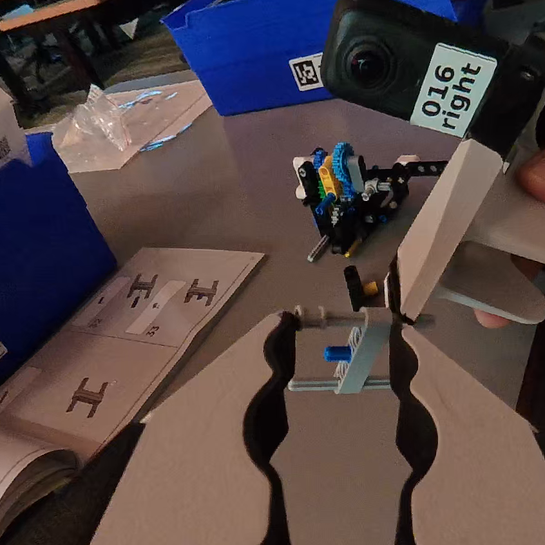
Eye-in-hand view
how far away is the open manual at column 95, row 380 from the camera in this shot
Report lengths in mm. About 333 millimetres from the camera.
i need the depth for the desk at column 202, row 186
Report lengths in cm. Depth: 51.8 centimetres.
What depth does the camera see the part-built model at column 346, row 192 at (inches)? I'd estimate 13.3 inches.
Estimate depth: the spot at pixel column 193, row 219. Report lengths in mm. Roughly 472 millimetres.
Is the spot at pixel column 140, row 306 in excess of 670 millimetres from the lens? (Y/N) N
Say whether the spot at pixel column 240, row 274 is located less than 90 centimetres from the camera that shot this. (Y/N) Y
